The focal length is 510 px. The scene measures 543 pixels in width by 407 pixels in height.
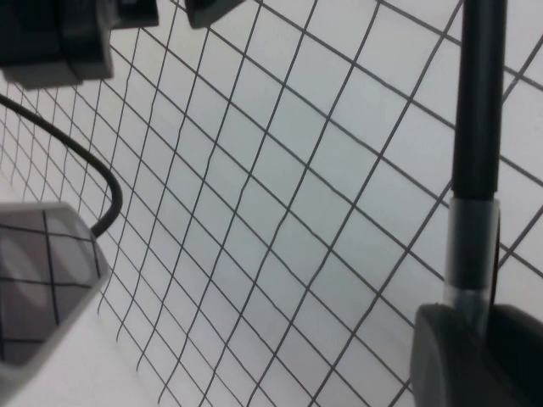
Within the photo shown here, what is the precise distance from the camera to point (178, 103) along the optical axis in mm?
551

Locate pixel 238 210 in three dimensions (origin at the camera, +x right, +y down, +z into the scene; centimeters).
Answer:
(-2.9, 0.0, 51.0)

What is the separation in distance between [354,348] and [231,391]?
19.3 cm

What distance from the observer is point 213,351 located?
578 millimetres

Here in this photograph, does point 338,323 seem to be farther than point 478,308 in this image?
Yes

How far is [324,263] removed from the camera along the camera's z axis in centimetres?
44.0

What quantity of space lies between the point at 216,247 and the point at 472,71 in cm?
46.3

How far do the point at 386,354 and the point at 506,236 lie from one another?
14.1 centimetres

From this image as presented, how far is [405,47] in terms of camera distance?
35.4cm

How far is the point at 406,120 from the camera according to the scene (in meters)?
0.36

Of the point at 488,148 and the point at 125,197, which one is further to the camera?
the point at 125,197

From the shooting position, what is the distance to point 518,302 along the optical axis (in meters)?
0.33

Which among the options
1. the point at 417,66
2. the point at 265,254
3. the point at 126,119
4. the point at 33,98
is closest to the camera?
the point at 417,66

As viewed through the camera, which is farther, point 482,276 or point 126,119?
point 126,119

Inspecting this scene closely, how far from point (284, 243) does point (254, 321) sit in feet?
0.33

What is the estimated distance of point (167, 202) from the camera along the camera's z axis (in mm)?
595

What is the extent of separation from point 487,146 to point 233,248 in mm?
439

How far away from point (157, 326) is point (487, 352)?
608 millimetres

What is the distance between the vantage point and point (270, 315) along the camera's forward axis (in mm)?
501

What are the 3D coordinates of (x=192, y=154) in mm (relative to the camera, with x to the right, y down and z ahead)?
(-81, -60, 548)

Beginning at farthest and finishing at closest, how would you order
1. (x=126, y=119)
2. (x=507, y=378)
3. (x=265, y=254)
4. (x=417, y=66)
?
(x=126, y=119) > (x=265, y=254) > (x=417, y=66) > (x=507, y=378)

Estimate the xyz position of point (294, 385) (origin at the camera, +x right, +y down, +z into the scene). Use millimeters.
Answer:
(26, 168, 494)

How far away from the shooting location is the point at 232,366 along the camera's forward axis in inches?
21.91
